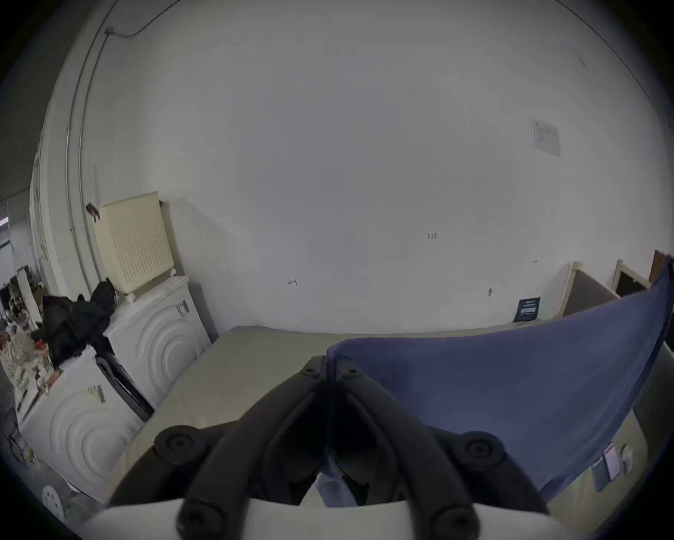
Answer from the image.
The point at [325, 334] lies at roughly 41 in from the camera.
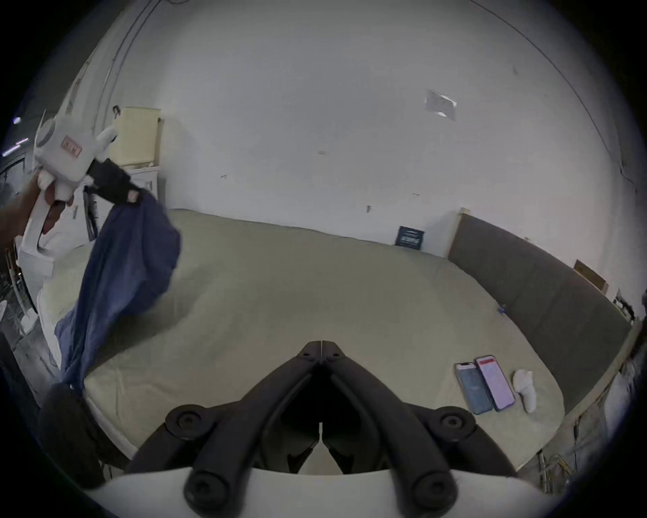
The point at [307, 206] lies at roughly 45 in from the camera.
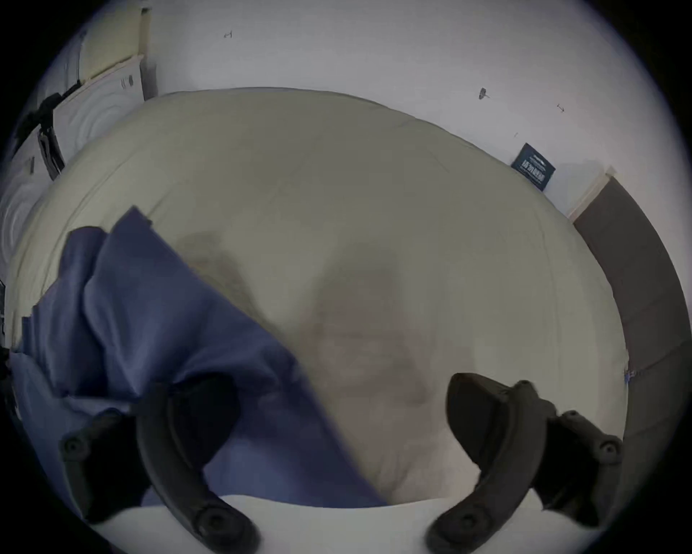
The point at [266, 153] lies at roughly 7 in from the camera.
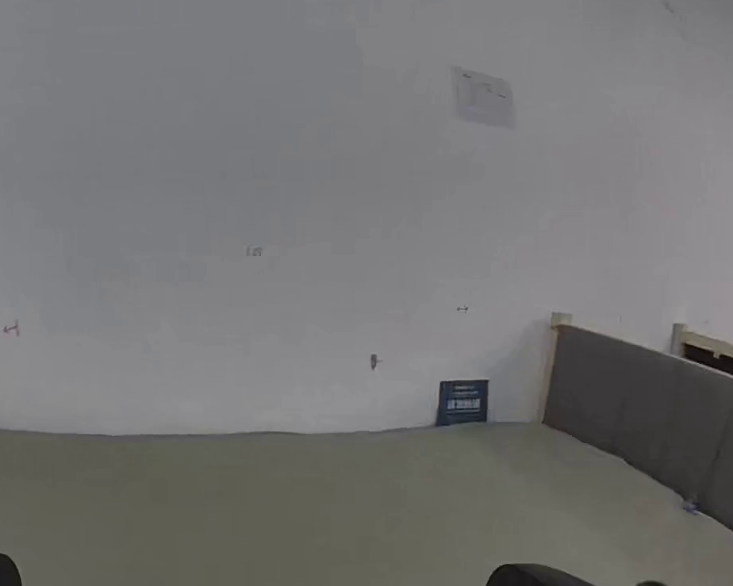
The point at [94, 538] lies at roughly 21 in from the camera.
